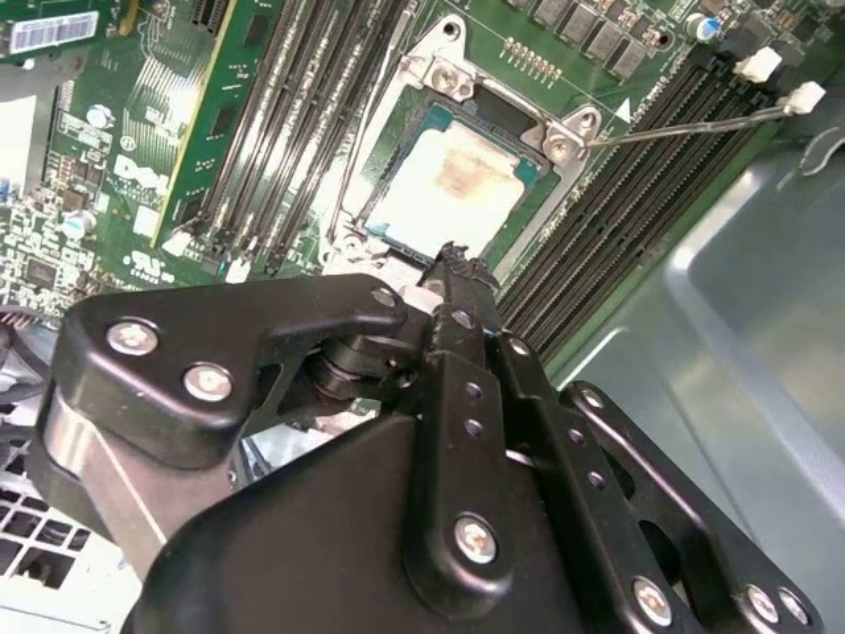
Tell me the width of the cpu in the real world. 4.3 cm
